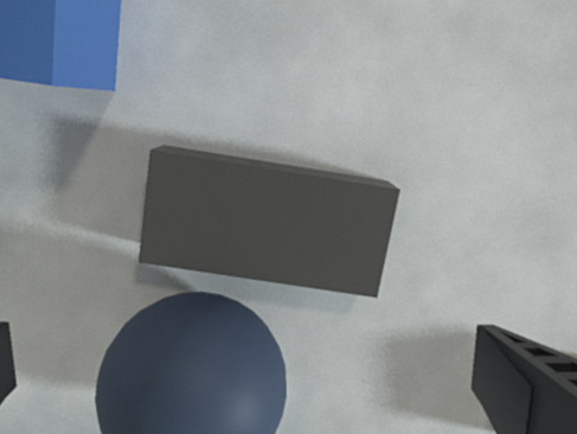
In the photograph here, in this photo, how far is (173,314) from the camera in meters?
0.17

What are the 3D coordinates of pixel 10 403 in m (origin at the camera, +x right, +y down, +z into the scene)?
(-0.126, 0.085, 0.223)

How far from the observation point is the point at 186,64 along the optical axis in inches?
7.52

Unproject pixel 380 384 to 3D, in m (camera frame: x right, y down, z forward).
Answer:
(0.042, 0.076, 0.224)

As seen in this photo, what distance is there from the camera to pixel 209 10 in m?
0.19

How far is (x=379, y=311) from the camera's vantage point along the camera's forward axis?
21.6cm

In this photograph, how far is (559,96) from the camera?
7.72 inches

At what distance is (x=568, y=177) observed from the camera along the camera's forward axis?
0.20 metres

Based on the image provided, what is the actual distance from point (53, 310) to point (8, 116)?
8.3cm

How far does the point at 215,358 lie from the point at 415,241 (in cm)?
10.0

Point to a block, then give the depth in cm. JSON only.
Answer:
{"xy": [267, 221], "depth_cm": 18.3}

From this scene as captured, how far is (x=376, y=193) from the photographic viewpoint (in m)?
0.18

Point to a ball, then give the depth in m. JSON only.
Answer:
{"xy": [192, 381], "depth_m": 0.152}

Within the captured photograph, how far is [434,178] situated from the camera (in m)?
0.20
